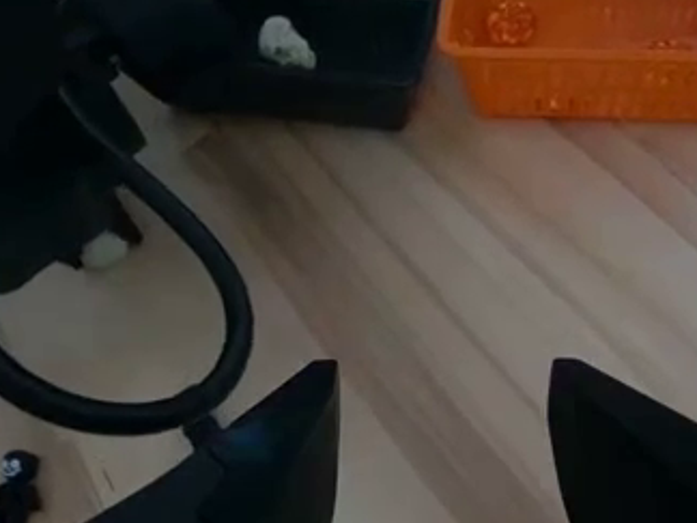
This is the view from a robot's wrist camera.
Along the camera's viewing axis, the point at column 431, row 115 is 0.33 meters out.
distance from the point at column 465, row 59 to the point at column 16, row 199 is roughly 0.17 meters
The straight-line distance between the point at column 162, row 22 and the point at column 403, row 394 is 0.17 meters.
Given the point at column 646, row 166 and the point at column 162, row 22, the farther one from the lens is the point at column 646, row 166.
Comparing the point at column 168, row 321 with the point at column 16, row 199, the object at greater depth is the point at column 168, row 321.
